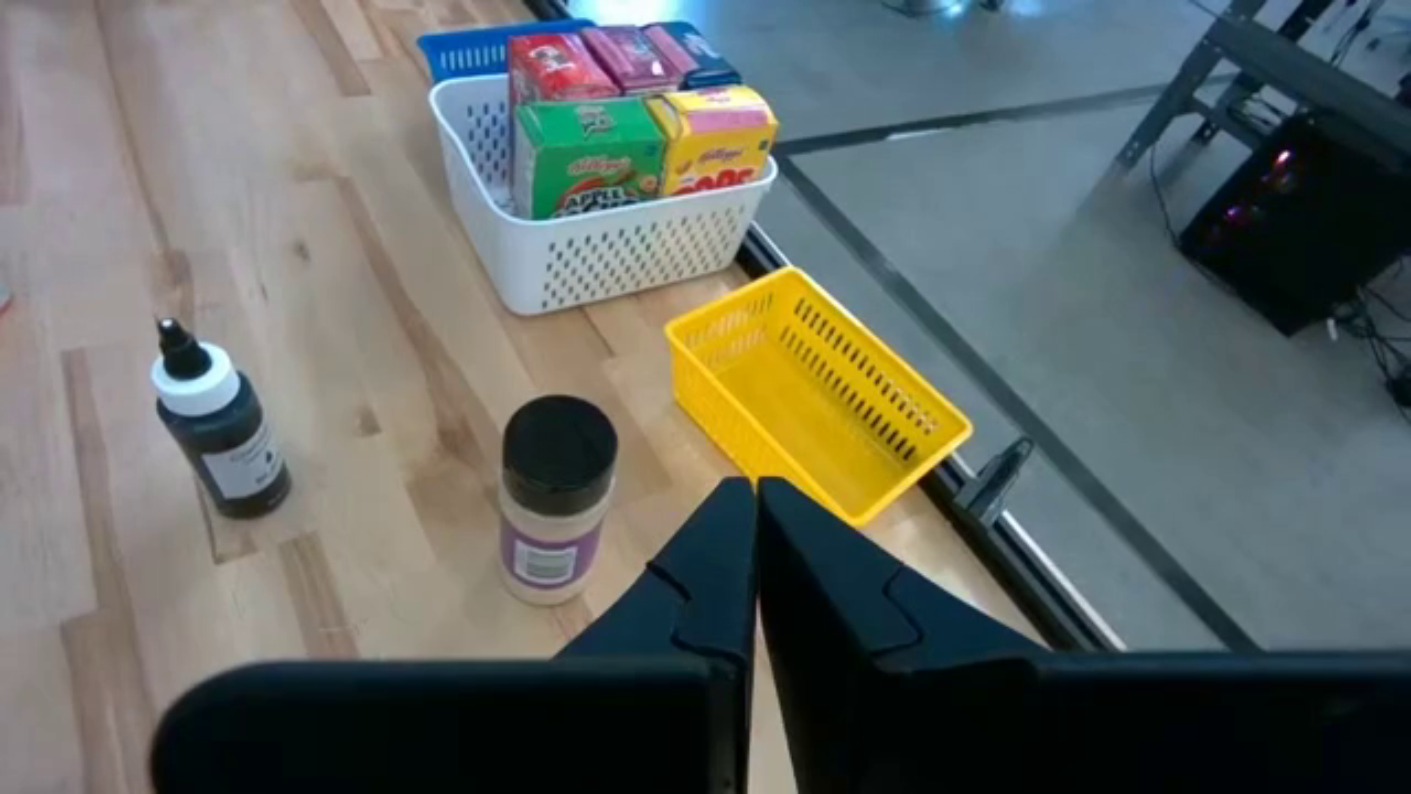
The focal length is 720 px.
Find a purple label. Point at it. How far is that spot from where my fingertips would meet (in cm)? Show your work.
Where the fingertips would meet: at (770, 518), depth ≈ 10.9 cm
Purple label: at (545, 563), depth ≈ 31.7 cm
Ahead = object depth − fingertip depth = 31.7 − 10.9 = 20.8 cm
Right of the fingertips ≈ -7.8 cm
Down from the fingertips ≈ 5.5 cm
Distance = √(ahead² + right² + down²) = √(20.8² + (-7.8)² + 5.5²) = 22.9 cm
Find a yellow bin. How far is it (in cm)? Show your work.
Location: (825, 417)
Edges: (706, 307), (902, 488)
Apparent size = √((902 − 706)² + (488 − 307)²) = 267 px
True size ≈ 16.0 cm
Distance = focal length × true size ÷ apparent size = 720 × 16.0 ÷ 267 = 43.1 cm
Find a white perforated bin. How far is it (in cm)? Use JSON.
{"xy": [576, 261], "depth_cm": 42.5}
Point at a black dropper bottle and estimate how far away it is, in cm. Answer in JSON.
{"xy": [208, 404], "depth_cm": 28.0}
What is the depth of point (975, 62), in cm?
292.2
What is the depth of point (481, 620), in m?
0.339
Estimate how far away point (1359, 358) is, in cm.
214.3
